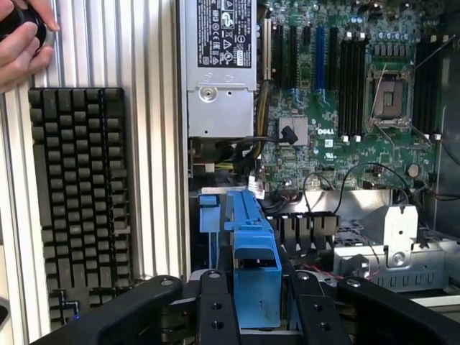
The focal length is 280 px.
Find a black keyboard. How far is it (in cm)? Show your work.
Position in the image: (79, 195)
Edge pixels: (40, 208), (129, 200)
Span in the image = √((129 − 40)² + (208 − 200)²) = 89 px
Real span ≈ 12.0 cm
Depth = focal length × real span ÷ span in the image = 280 × 12.0 ÷ 89 = 37.8 cm
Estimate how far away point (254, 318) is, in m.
0.117
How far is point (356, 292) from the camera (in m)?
0.098
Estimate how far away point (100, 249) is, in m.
0.403
